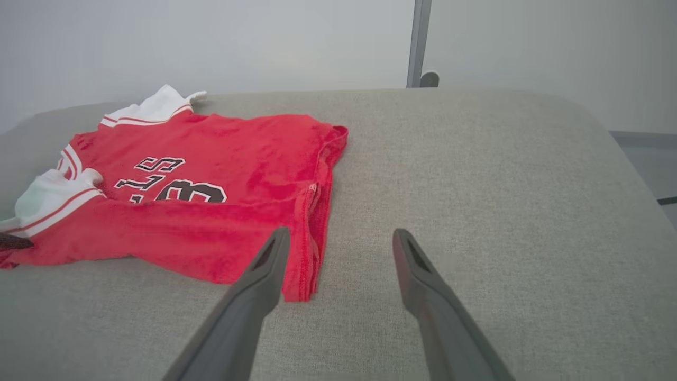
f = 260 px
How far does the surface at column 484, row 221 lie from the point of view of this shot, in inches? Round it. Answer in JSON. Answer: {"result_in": 10}
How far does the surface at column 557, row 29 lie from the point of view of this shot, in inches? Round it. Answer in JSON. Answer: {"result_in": 21}
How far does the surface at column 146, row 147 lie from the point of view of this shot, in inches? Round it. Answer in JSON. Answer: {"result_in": 14}
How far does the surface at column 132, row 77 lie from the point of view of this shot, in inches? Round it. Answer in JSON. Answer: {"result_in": 26}
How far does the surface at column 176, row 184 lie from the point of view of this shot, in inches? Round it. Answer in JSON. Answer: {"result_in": 12}
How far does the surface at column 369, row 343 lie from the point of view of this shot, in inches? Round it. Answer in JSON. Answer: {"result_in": 8}
